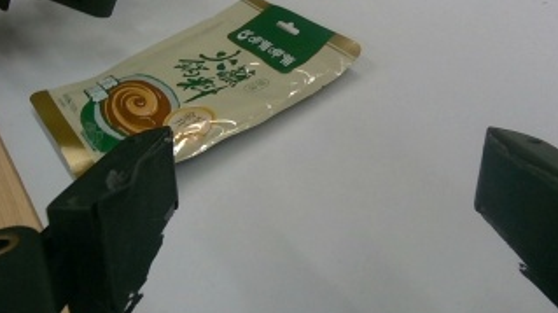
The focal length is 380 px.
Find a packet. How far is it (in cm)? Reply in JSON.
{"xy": [224, 74], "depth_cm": 25.5}
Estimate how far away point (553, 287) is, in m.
0.07
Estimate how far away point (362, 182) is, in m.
0.20
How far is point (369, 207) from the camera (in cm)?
19.2
